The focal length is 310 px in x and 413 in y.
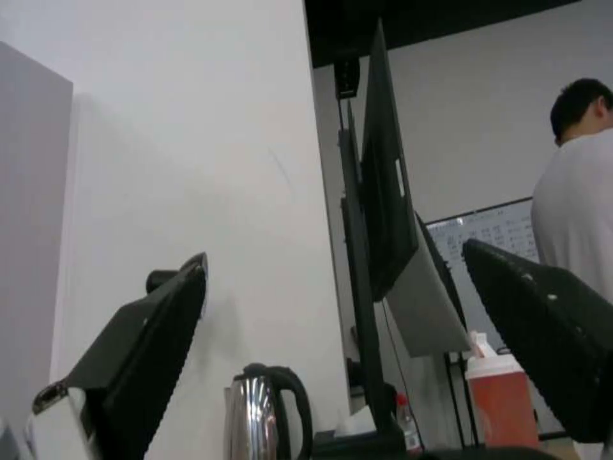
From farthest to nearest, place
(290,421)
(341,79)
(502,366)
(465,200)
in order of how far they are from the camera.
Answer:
(465,200)
(341,79)
(290,421)
(502,366)

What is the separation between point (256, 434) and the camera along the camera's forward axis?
0.70 m

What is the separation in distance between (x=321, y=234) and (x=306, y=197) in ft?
0.32

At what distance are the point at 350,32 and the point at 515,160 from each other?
196.5 centimetres

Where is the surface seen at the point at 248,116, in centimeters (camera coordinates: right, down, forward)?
(-18.5, -28.9, 102.1)

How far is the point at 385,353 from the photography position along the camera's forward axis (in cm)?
281.8

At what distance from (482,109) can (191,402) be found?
334.5 cm

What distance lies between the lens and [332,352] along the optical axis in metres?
0.84

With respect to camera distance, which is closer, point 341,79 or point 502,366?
point 502,366

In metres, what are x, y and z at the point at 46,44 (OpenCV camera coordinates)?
(-1.001, -0.554, 1.201)

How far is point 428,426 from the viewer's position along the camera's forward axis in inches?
104.78

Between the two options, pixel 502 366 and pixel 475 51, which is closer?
pixel 502 366

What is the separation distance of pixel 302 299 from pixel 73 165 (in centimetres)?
87.3

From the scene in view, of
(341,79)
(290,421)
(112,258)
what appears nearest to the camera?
(290,421)

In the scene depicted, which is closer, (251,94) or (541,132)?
(251,94)

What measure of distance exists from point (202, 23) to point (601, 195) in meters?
1.41

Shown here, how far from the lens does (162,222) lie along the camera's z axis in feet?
3.24

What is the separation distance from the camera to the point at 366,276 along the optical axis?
3.291 ft

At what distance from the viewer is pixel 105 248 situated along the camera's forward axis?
3.262 feet

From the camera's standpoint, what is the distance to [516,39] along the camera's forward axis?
3218 millimetres

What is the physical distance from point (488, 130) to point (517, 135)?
0.864ft

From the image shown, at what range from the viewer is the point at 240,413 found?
2.335 feet

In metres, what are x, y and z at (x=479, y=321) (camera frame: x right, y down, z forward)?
(1.387, 0.519, 2.464)
